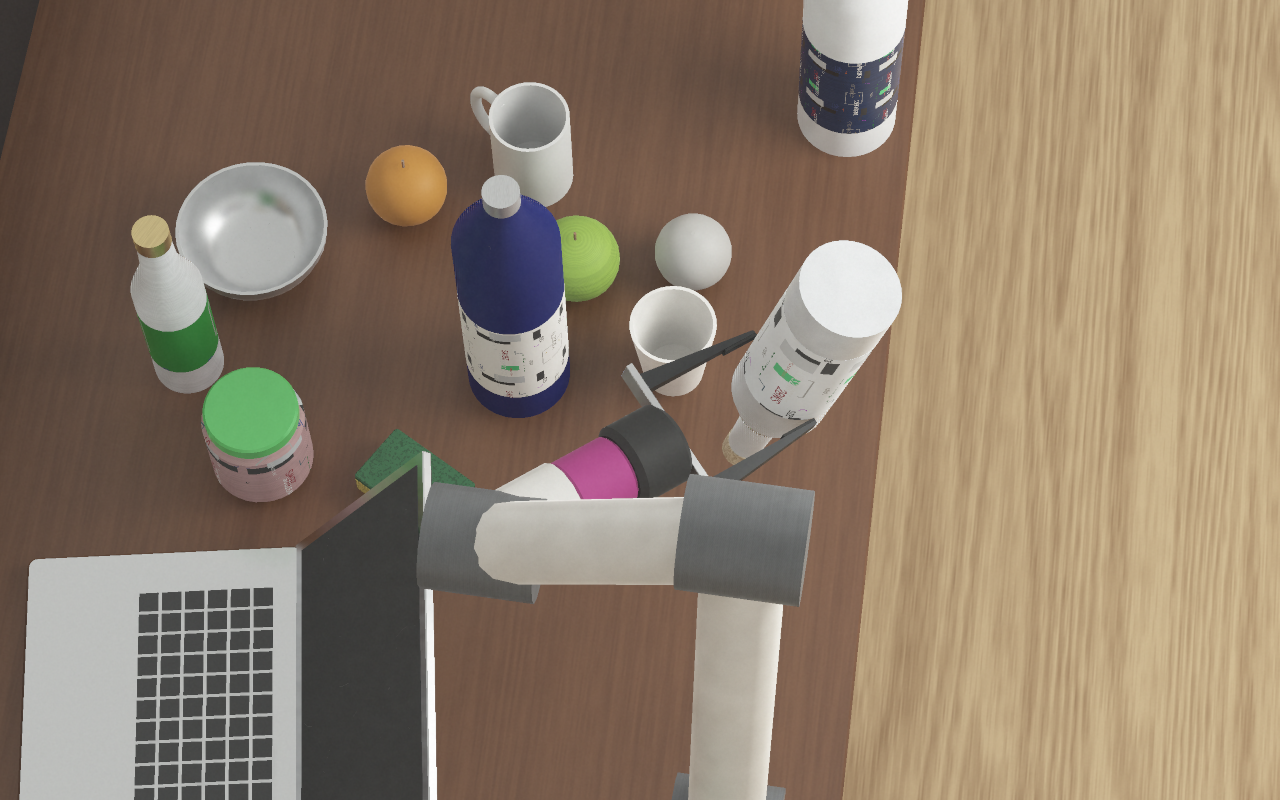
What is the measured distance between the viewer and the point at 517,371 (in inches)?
107.01

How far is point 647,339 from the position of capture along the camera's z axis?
110.09 inches

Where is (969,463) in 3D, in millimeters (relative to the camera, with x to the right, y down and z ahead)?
(360, 69, 3577)

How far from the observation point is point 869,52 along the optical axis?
275.6 cm

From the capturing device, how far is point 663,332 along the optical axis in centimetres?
280.6

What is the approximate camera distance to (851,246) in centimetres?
233.0

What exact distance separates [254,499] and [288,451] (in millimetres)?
76

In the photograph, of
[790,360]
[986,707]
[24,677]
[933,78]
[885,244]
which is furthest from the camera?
[933,78]

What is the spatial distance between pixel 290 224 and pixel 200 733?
0.480m

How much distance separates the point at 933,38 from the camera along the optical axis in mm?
3821

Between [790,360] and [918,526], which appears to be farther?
[918,526]

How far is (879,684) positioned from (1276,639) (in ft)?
1.400

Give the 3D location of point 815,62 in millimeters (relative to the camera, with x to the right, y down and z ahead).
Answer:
(150, -289, 2795)

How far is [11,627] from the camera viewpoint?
271.8cm

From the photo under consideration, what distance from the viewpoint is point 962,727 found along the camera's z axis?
3441mm

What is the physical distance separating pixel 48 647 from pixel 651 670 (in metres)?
0.498

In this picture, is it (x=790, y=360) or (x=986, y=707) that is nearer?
(x=790, y=360)
